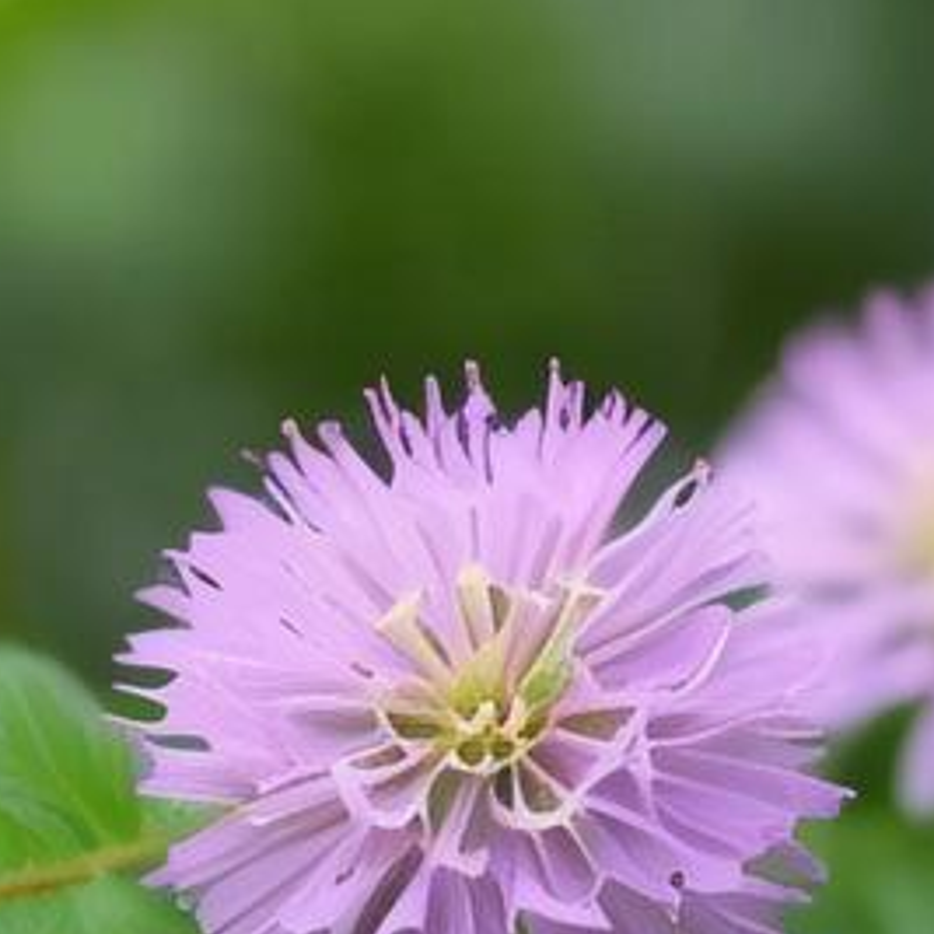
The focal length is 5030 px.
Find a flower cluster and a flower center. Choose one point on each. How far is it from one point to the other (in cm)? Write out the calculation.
Flower cluster: pixel (477, 732), depth ≈ 21.0 cm
Flower center: pixel (484, 669), depth ≈ 21.3 cm
Offset across the image ≈ 0.3 cm
Depth offset = 21.3 - 21.0 = 0.3 cm
Total distance = √(offset across the image² + depth offset²) = √(0.3² + 0.3²) = 0.4 cm
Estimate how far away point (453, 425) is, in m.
0.21
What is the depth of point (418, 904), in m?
0.20
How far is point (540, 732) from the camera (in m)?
0.21
